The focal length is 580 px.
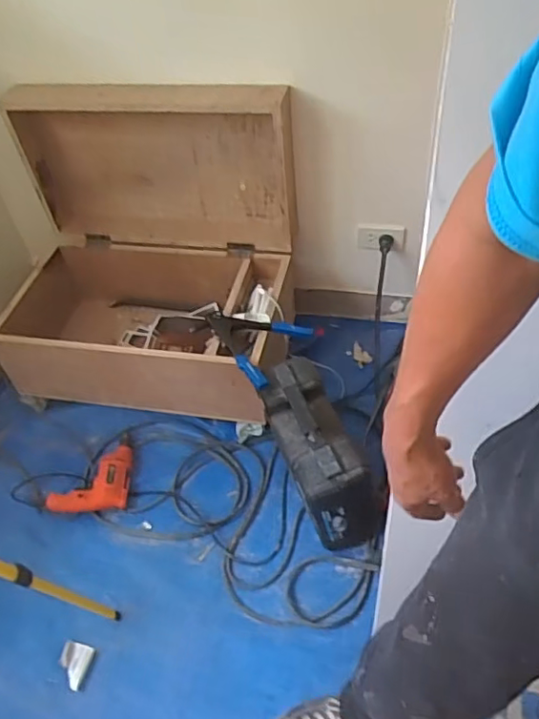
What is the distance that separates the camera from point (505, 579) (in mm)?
482

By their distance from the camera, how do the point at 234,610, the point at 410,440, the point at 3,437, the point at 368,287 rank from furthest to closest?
the point at 368,287 > the point at 3,437 > the point at 234,610 > the point at 410,440

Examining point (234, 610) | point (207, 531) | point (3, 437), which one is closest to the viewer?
point (234, 610)

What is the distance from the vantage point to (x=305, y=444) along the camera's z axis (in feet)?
3.66

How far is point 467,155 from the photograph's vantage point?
61.4cm

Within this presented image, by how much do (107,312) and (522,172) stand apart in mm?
1524

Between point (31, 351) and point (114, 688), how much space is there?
2.425 ft

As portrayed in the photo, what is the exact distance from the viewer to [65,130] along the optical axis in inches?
53.26

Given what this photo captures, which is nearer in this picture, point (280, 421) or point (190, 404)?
point (280, 421)

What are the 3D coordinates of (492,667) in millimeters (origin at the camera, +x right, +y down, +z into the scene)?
(202, 279, 523)

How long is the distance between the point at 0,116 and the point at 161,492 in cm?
98.4

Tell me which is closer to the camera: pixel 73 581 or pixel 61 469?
pixel 73 581

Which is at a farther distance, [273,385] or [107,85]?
[107,85]

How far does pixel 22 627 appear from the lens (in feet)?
3.82

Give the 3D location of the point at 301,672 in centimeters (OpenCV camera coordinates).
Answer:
(6.2, 59.9, 110.0)

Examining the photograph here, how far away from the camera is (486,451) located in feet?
1.75

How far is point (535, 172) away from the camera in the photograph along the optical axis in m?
0.25

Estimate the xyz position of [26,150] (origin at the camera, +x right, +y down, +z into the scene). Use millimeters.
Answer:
(-595, -512, 1403)

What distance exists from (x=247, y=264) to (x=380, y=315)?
480mm

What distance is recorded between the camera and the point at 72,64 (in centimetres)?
129.2

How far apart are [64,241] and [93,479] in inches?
25.46

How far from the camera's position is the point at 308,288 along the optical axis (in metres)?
1.67

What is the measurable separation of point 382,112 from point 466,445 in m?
0.85
